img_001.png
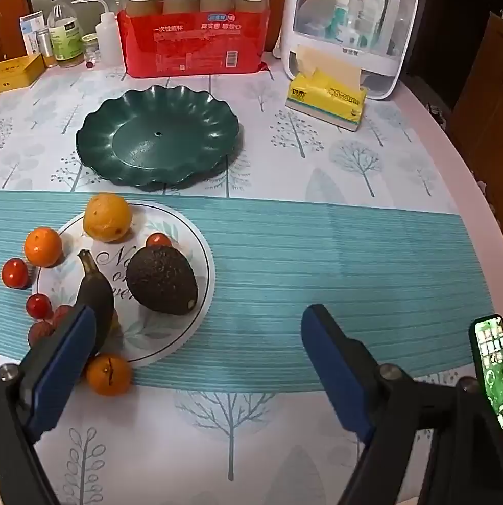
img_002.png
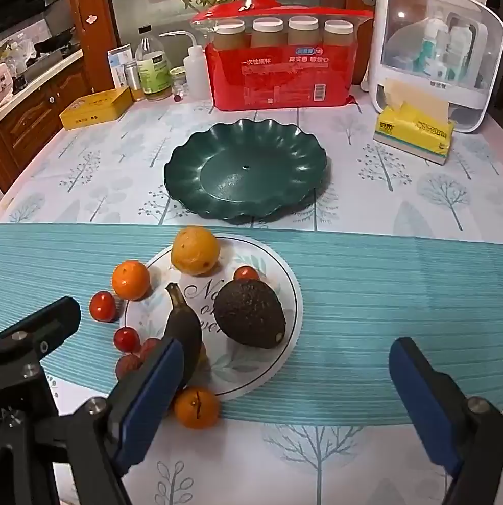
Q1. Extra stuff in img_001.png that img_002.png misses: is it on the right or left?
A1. right

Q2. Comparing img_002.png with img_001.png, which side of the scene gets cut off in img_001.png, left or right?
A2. left

